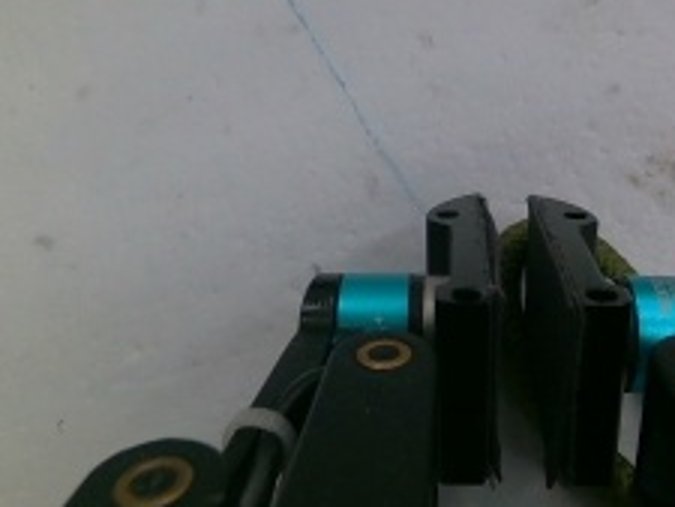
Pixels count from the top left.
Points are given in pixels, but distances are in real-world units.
Distance of the spot at pixel (109, 301) relative to the spot at pixel (232, 205)? No need to be exact.
~0.03 meters
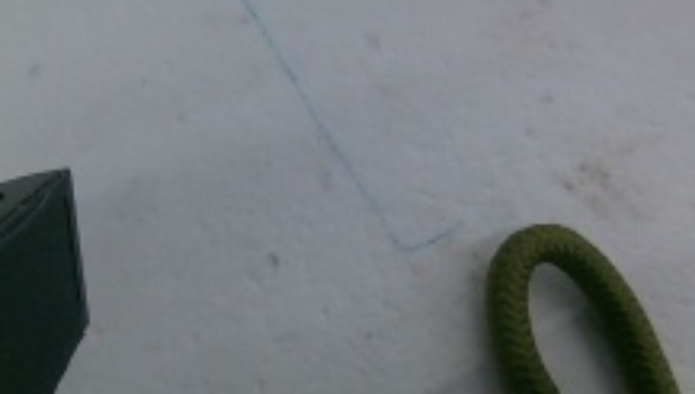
Distance of the spot at pixel (277, 321) relative to the spot at pixel (196, 1)? No need to be exact.
~0.07 meters
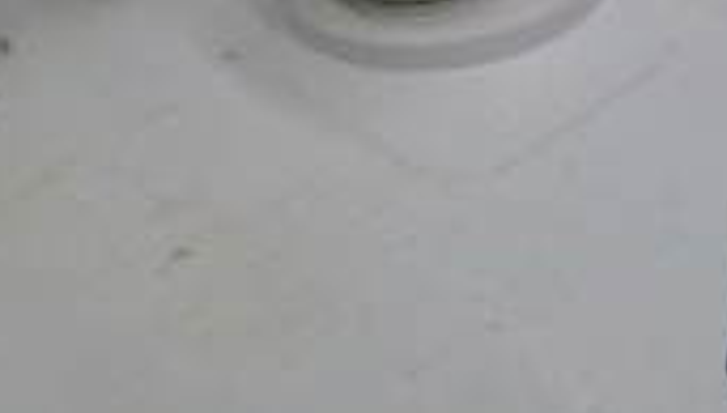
Distance of the spot at pixel (150, 372) relative to the spot at pixel (601, 381)? No need to be exact.
~0.15 meters
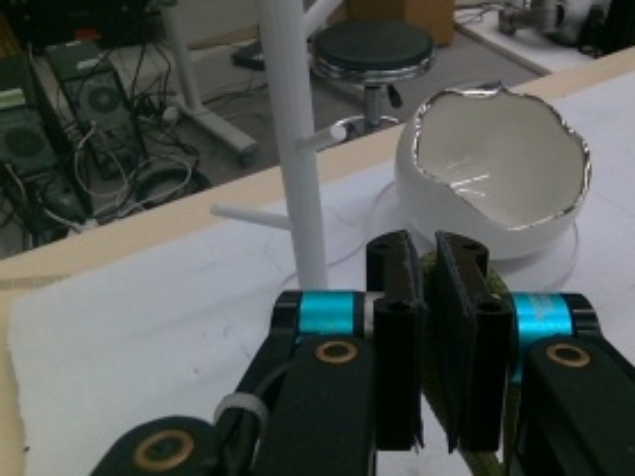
Distance of the spot at pixel (14, 283) relative to the spot at pixel (235, 115)? No need to be exact.
~1.65 meters
